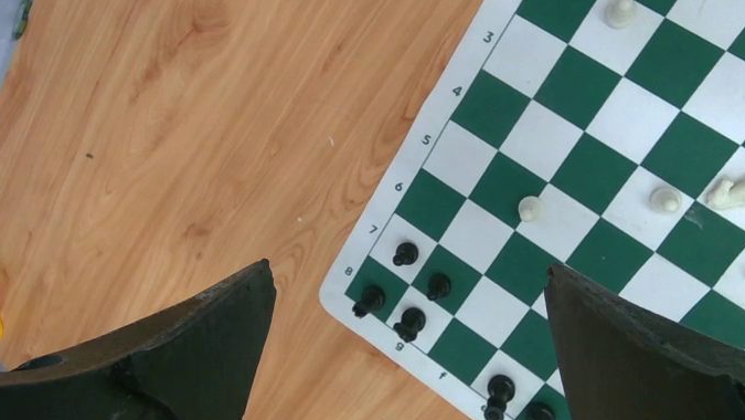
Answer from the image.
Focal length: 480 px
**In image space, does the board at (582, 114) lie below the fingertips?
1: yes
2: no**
2

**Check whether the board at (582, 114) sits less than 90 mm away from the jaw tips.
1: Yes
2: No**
2

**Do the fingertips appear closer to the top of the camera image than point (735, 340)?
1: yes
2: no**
1

